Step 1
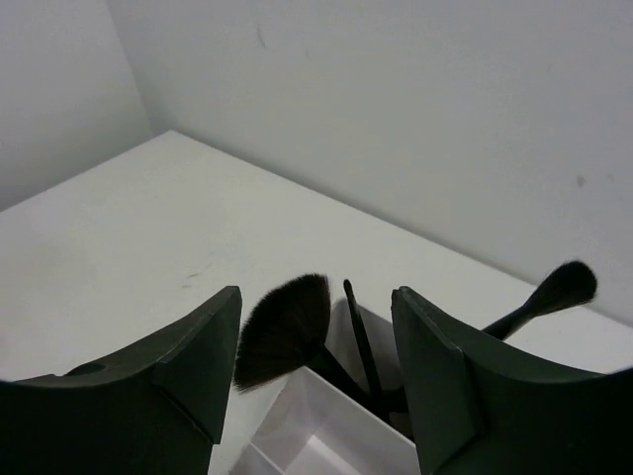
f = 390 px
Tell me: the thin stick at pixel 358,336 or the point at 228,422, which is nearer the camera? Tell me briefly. The thin stick at pixel 358,336, by the look of it.
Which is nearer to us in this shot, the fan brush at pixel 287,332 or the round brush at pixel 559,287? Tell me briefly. the round brush
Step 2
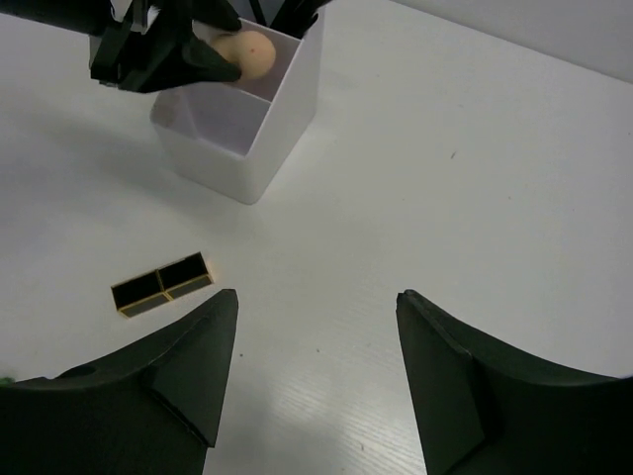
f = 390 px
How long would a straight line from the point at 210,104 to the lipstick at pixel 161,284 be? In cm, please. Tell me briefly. Best guess: 16.1 cm.
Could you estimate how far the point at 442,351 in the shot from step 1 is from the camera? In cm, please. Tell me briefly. It's roughly 9.1 cm from the lens.
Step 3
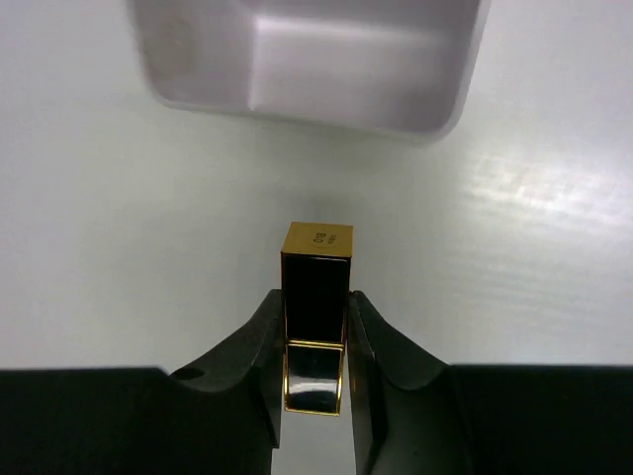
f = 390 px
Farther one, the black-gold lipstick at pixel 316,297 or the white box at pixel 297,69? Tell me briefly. The white box, I'd say.
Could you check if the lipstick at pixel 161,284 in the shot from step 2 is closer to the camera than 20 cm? No.
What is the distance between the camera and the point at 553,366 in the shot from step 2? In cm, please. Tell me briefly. 7.7 cm, roughly.
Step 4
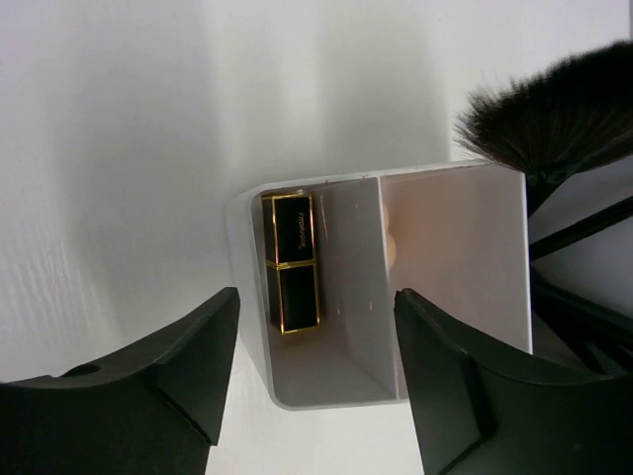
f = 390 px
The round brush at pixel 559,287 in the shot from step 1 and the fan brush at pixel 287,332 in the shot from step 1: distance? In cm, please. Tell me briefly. About 14.1 cm, straight-line.
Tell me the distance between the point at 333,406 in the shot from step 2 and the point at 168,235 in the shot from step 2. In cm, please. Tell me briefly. The distance is about 20.4 cm.
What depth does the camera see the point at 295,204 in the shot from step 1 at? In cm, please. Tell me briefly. About 55.7 cm from the camera.
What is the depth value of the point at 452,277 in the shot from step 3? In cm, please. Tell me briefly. Estimated at 17.2 cm.
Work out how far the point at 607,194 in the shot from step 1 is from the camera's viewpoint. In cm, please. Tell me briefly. Estimated at 33.2 cm.
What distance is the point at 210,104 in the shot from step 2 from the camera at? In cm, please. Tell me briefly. Roughly 34.0 cm.
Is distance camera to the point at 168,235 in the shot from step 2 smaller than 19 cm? No.
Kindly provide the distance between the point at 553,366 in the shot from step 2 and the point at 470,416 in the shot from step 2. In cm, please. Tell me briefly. Estimated: 1.9 cm.
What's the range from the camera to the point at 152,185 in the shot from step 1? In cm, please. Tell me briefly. Somewhere near 61.1 cm.
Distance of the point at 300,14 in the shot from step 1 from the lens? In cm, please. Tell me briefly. Looks like 43.4 cm.
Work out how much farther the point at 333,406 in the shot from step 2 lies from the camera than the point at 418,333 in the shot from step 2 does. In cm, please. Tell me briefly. 17.6 cm behind.
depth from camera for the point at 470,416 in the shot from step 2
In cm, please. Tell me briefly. The depth is 7.9 cm.
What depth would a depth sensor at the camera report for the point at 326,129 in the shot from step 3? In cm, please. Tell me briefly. I'd say 17.1 cm.
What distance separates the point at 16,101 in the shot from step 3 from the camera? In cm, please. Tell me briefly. Around 20.6 cm.
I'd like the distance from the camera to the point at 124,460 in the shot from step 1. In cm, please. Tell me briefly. Roughly 6.3 cm.
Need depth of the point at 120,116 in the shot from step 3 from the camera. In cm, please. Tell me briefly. Around 19.3 cm.
